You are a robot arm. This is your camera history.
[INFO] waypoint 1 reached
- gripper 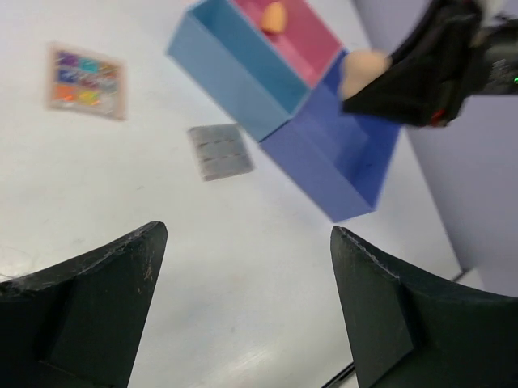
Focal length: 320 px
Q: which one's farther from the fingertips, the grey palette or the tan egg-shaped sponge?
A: the tan egg-shaped sponge
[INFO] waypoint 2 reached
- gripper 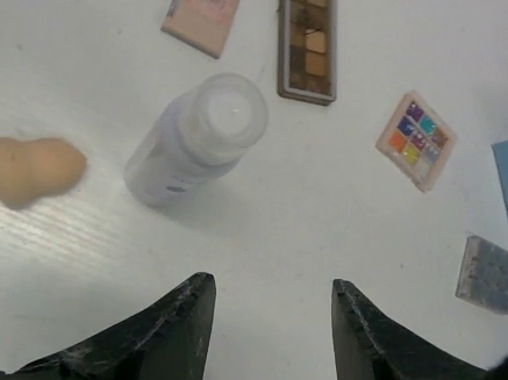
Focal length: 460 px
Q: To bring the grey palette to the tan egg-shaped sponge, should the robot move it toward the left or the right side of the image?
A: left
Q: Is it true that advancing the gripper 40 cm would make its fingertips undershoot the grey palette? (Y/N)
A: N
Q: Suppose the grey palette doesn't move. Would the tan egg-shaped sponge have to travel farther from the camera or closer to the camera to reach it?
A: farther
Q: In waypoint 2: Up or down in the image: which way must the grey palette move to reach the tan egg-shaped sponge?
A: up
